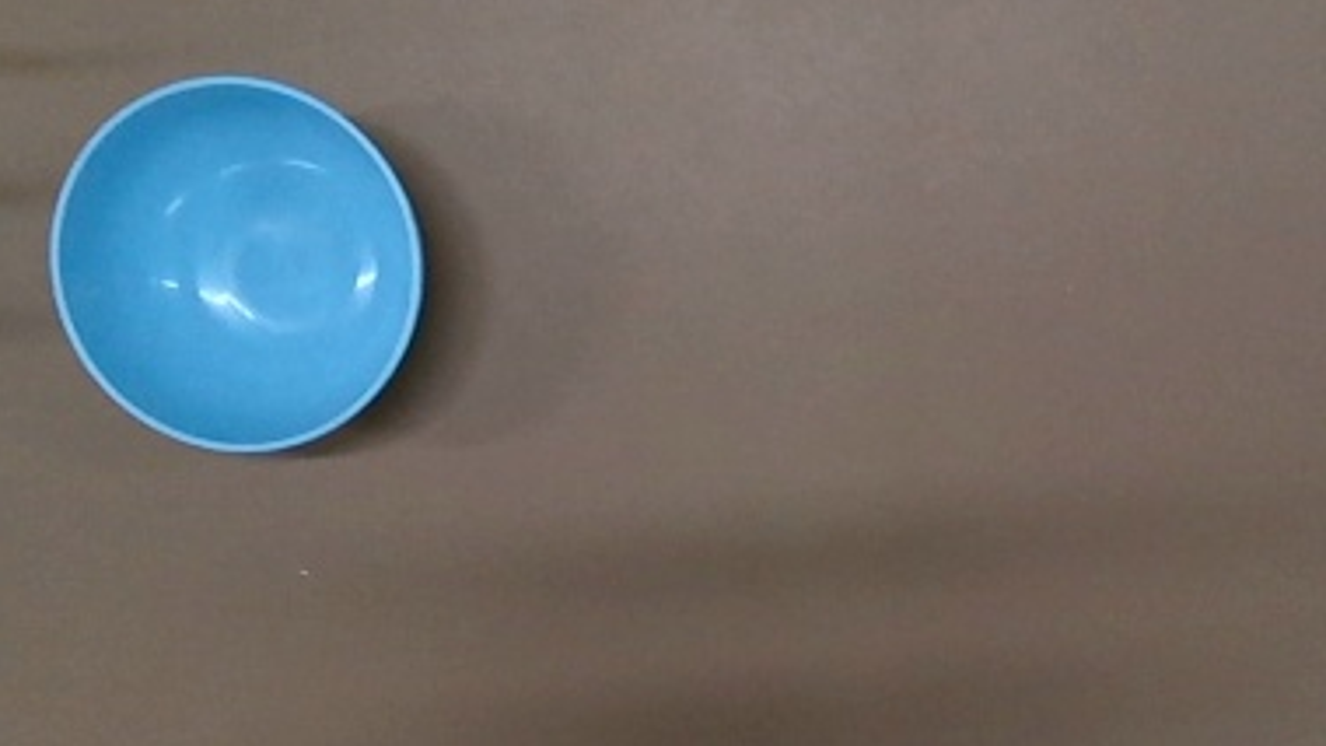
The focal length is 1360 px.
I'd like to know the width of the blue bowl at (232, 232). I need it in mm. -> 131 mm.
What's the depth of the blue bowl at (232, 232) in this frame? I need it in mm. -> 521 mm.
